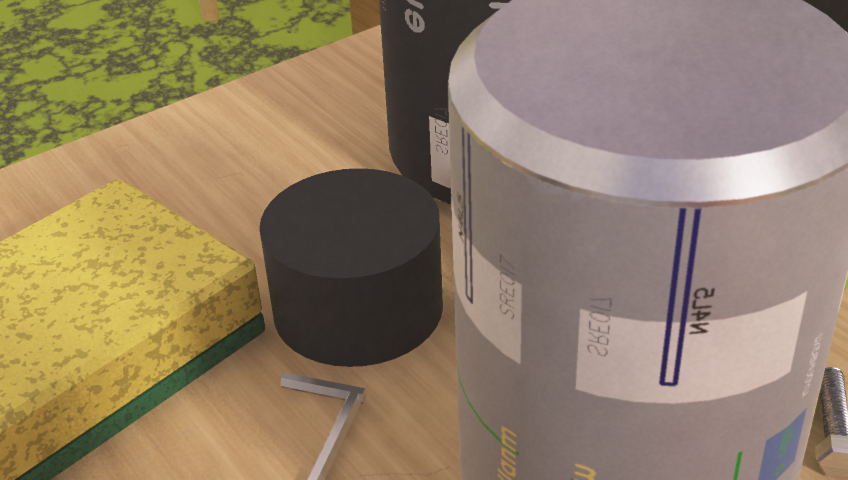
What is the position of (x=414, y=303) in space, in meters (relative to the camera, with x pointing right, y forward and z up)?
(-0.002, 0.298, -0.016)

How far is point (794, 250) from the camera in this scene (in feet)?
0.545

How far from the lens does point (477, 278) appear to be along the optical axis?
188 mm

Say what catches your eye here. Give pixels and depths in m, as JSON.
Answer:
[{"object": "bolt", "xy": [834, 425], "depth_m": 0.272}]

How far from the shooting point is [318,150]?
382 millimetres

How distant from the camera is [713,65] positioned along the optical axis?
17.6 centimetres

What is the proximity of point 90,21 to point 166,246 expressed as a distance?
1.743m

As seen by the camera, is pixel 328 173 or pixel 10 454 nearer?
pixel 10 454

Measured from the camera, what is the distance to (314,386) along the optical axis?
0.293 meters

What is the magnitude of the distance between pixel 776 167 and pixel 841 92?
0.066ft

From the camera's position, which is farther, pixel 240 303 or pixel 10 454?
pixel 240 303

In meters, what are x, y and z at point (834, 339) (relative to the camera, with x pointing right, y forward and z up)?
(0.106, 0.304, -0.026)

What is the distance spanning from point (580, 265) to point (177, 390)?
157 mm

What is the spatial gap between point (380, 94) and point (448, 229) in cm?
8.0

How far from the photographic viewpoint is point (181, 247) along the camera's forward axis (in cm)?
30.4

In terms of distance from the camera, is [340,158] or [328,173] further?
[340,158]

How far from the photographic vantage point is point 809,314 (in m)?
0.178

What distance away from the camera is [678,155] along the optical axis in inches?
6.23
